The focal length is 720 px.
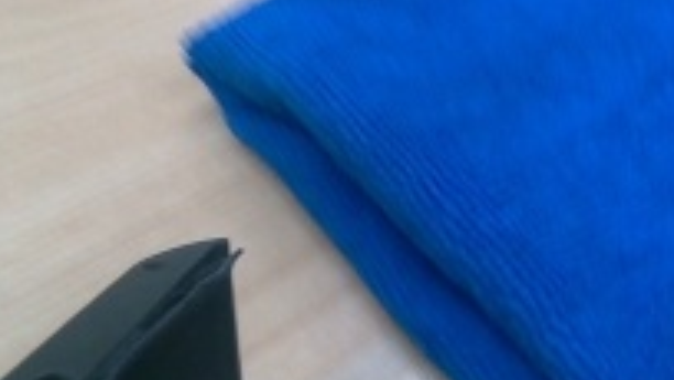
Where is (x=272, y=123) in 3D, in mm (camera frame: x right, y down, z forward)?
(-12, -13, 145)

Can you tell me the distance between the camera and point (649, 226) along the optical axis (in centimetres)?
11.3

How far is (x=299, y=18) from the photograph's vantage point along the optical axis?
0.475ft

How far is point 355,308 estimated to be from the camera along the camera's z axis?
131 millimetres

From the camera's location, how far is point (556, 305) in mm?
104

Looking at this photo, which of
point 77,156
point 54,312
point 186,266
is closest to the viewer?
point 186,266

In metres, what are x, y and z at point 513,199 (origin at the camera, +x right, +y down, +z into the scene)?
(0.029, 0.002, 0.116)

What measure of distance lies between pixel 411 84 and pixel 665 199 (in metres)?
0.050

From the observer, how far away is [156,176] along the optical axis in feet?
0.508

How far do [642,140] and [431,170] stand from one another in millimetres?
40

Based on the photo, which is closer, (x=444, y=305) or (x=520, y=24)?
(x=444, y=305)

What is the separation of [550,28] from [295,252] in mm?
67

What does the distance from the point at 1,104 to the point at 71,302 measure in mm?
57

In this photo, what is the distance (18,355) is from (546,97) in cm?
10.5

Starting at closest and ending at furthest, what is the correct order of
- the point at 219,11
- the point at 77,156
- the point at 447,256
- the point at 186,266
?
1. the point at 186,266
2. the point at 447,256
3. the point at 77,156
4. the point at 219,11

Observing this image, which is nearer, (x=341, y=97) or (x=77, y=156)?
(x=341, y=97)

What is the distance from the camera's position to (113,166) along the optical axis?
6.21 inches

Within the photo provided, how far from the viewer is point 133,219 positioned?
0.489 feet

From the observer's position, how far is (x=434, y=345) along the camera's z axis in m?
0.119

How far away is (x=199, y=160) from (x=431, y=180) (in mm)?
57

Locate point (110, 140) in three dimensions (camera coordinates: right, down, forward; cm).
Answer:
(-4.7, -1.0, 16.2)

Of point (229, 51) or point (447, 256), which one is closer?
point (447, 256)

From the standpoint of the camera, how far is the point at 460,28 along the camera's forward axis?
14.2 centimetres
